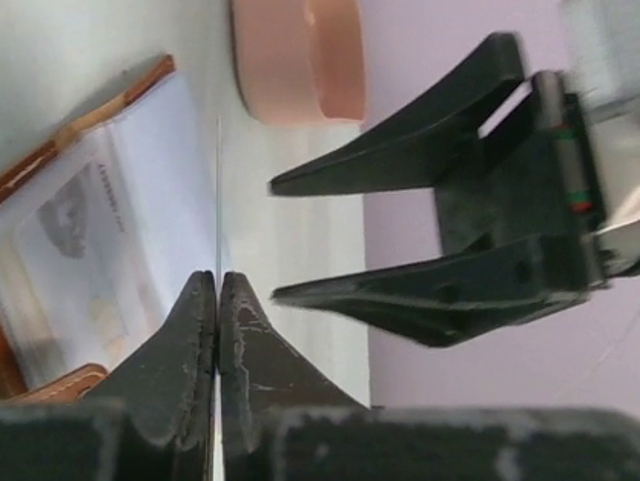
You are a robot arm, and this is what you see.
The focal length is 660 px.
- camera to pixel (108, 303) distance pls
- 20.4 centimeters.
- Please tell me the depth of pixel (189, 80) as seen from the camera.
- 29.9 centimeters.
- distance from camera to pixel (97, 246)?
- 20.1 centimeters.
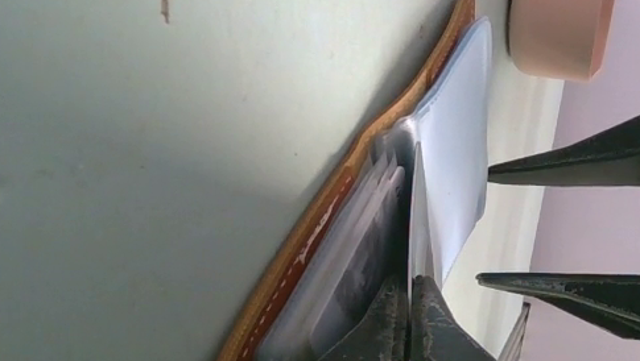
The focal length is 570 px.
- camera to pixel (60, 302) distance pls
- 7.3 centimeters.
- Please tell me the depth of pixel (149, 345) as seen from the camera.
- 8.8 centimeters.
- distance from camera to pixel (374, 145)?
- 14.6 centimeters.
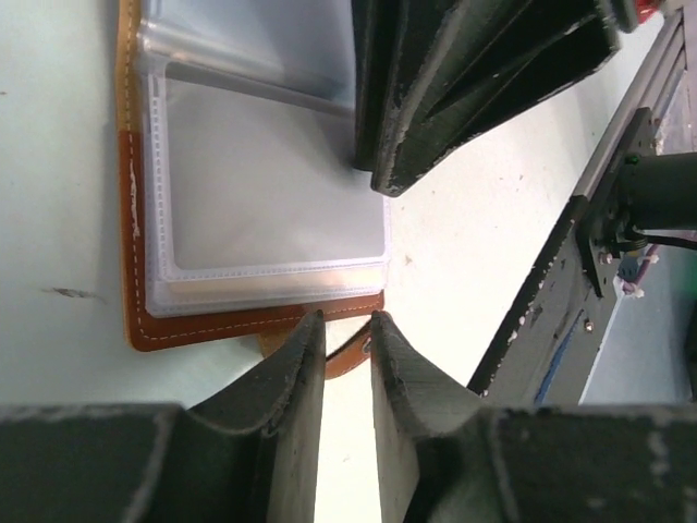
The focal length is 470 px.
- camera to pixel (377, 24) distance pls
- 12.4 centimeters.
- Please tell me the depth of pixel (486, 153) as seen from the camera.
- 25.3 centimeters.
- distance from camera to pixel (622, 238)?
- 38.0 centimeters.
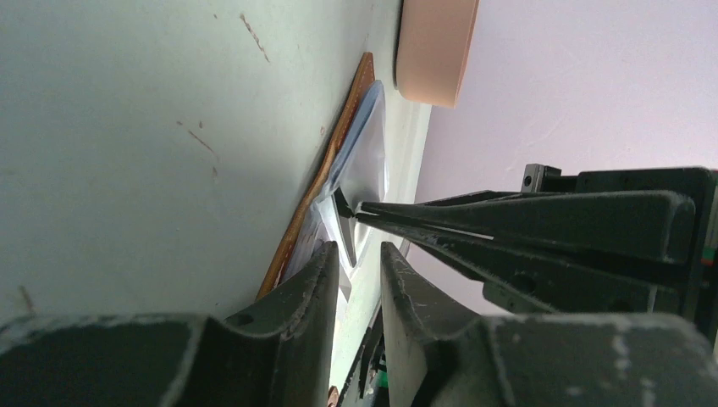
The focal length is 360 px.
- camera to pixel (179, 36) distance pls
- 6.3 centimeters.
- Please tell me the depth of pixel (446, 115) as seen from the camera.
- 68.6 centimeters.
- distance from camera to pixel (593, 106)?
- 61.6 centimeters.
